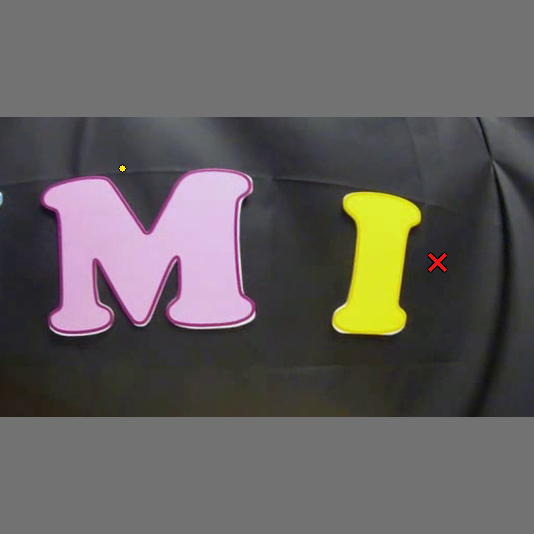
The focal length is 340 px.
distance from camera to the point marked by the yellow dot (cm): 54
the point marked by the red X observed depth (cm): 68
